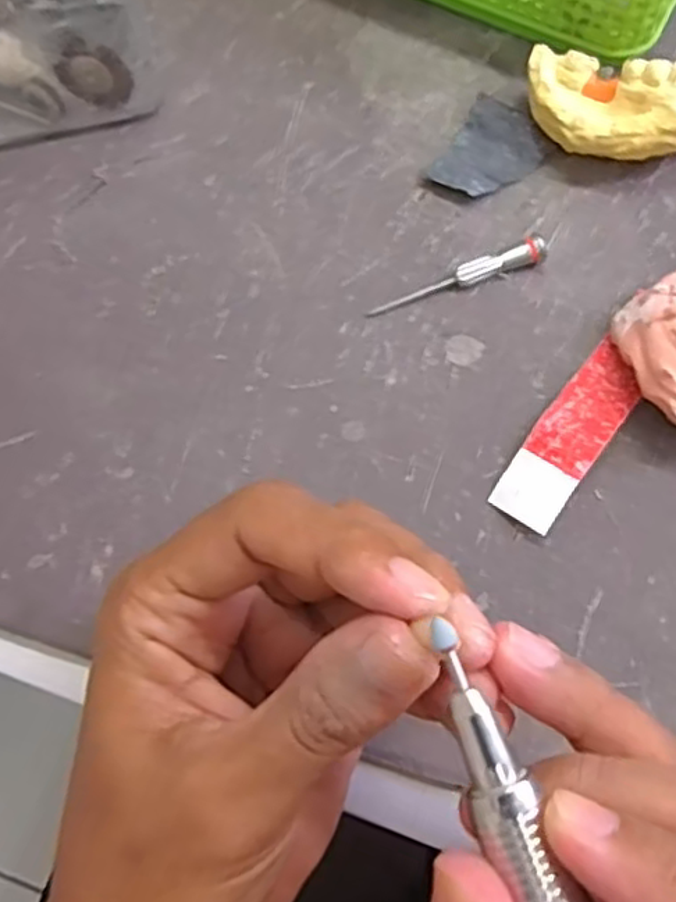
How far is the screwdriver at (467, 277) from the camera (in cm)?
25.6
